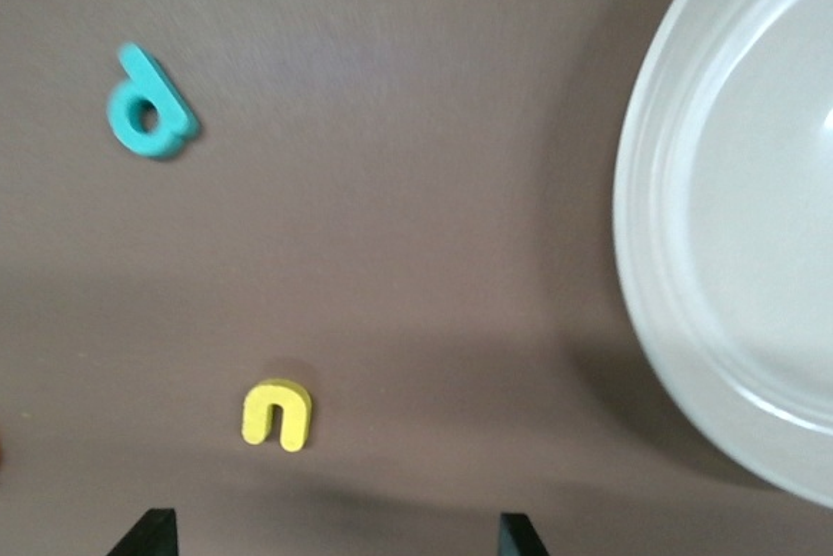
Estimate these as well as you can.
Q1. Report fingertip-to-small teal letter @ (149, 87) range. Answer in inches. Leave out the unit.
A1. 6.0

